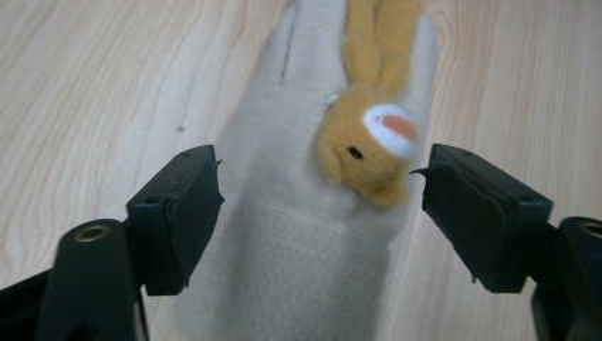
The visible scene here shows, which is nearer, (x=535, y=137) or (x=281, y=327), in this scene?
(x=281, y=327)

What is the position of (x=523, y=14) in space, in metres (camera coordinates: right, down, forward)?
(0.146, -0.102, 0.200)

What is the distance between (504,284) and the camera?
0.07 meters

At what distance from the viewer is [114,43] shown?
0.17m

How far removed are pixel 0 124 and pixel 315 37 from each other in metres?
0.16

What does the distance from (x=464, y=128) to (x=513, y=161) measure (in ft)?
0.10

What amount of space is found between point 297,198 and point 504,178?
0.214ft

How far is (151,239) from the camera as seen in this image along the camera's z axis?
7.0cm

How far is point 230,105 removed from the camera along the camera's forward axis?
16.6 cm

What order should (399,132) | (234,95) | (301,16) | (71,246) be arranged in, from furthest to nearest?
(234,95) → (301,16) → (399,132) → (71,246)

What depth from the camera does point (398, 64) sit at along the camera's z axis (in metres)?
0.14

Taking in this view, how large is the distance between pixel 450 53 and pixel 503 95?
0.04 m

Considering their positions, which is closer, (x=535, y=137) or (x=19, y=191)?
(x=19, y=191)

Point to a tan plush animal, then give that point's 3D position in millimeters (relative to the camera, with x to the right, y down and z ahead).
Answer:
[368, 142], at (23, -9, 105)

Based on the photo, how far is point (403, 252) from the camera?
0.498 feet

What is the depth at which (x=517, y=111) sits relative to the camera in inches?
7.07

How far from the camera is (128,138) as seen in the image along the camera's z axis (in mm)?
157

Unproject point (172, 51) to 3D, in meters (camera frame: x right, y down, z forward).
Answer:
(-0.073, -0.067, 0.173)

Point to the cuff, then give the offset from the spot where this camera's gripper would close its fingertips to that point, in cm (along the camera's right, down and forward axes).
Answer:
(284, 235), offset (-1.1, 2.8, 0.6)
